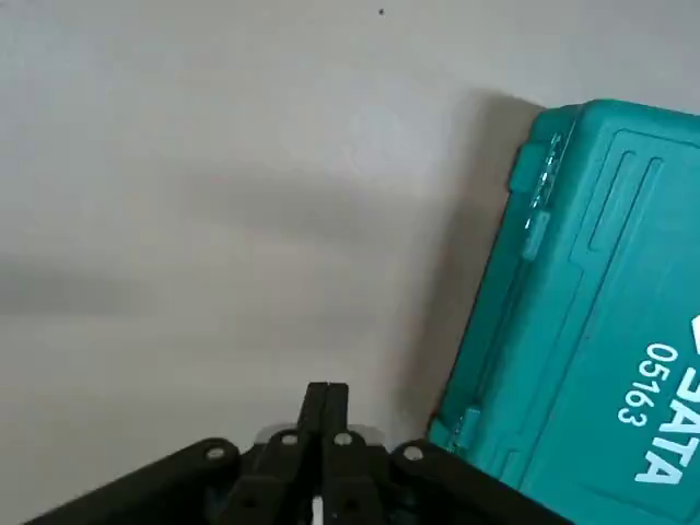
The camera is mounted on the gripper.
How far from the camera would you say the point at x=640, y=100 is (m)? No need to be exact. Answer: 0.36 m
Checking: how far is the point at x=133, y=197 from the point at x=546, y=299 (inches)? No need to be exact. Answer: 10 in
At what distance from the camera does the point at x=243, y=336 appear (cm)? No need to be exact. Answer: 30 cm
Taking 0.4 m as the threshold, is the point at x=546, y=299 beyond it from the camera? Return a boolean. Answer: False
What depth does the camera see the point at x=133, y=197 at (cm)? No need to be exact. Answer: 24 cm
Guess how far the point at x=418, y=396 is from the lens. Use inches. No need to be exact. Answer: 15 in
